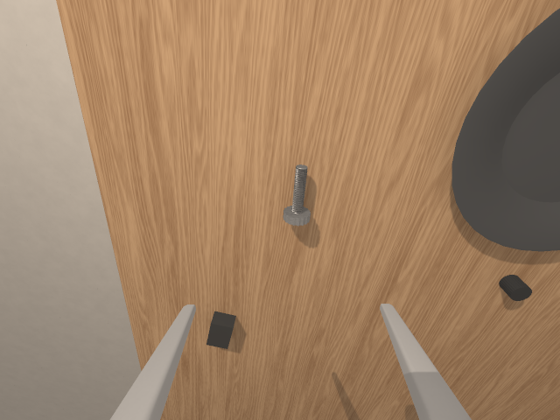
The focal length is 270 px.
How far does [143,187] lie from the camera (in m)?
0.247

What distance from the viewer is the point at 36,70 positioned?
81.4 centimetres

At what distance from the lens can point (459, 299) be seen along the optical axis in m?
0.296

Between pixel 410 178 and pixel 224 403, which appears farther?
pixel 224 403

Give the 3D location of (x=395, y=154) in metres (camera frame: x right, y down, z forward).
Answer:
(0.095, -0.046, 0.222)

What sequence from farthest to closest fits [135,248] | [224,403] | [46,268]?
[46,268] > [224,403] > [135,248]

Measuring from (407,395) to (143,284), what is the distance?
0.397 m

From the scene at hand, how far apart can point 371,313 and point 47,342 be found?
6.268 ft

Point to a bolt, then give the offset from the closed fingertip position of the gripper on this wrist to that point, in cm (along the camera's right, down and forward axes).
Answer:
[297,211], offset (1.1, -4.2, 11.2)

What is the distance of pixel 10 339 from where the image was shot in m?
1.481

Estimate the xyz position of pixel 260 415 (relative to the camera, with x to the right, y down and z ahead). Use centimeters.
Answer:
(-3.2, 33.5, 43.9)

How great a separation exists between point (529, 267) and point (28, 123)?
129.9 centimetres

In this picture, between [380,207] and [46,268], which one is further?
[46,268]

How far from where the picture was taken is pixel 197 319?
1.090 feet

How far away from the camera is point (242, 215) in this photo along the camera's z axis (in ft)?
0.842

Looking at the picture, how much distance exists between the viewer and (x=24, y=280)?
1.254 m

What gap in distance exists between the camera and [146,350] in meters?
0.368

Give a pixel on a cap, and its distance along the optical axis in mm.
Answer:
(514, 288), 265 mm

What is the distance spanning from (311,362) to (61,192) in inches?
44.07

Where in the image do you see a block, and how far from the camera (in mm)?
(220, 330), 313 mm
